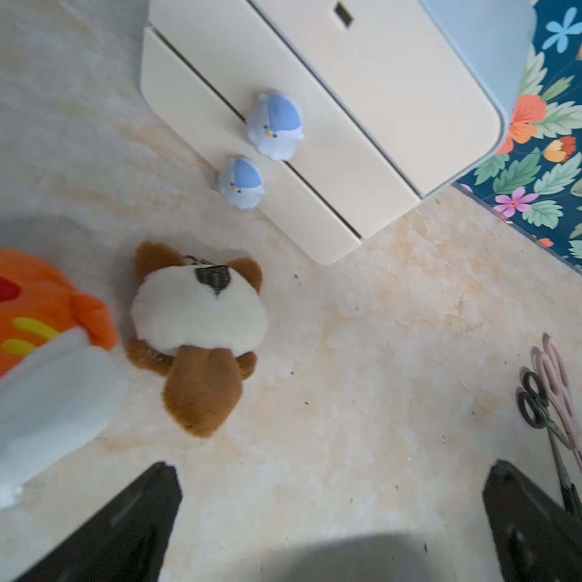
<question>Where does the brown-and-white plush bear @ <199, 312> sit laterally compared with the fingertips? Measure in cm.</question>
<answer>left by 7.5 cm</answer>
<question>Relative to my fingertips, how far to the side is the brown plush @ <205, 374>? Measure in cm.</question>
<answer>left by 6.9 cm</answer>
<question>Going 6.3 cm along the direction the fingers point: short of the brown-and-white plush bear still?</question>
<answer>yep</answer>
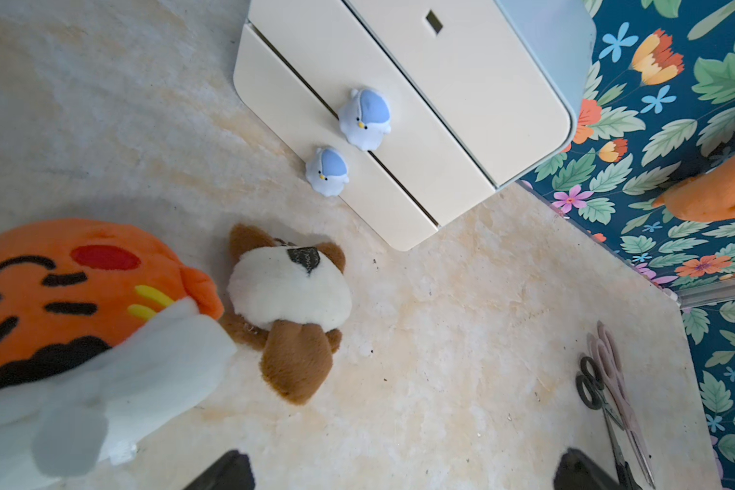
<question>Where does the orange plush @ <66, 285> sit laterally compared with the fingertips? Measure in cm.</question>
<answer>left by 12.6 cm</answer>
<question>Relative to my fingertips, how far to the side is the brown-and-white plush bear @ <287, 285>? Measure in cm.</question>
<answer>left by 7.0 cm</answer>
<question>Going 8 cm along the direction the fingers point: short of the brown-and-white plush bear still?</question>
<answer>yep</answer>
